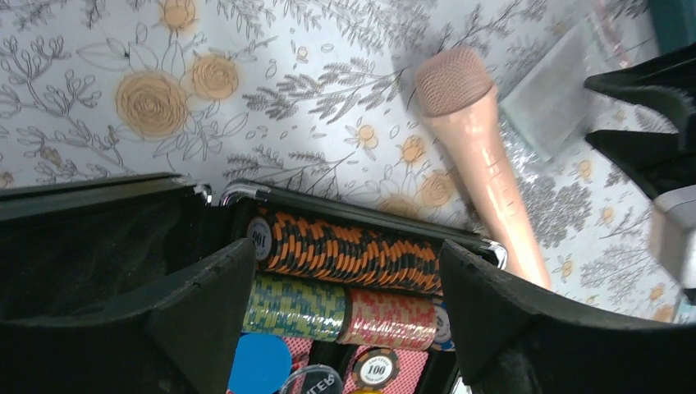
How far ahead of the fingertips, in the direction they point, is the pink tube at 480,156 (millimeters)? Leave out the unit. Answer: 92
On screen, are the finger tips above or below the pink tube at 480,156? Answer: below
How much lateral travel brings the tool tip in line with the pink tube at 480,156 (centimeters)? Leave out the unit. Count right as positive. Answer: 8.9
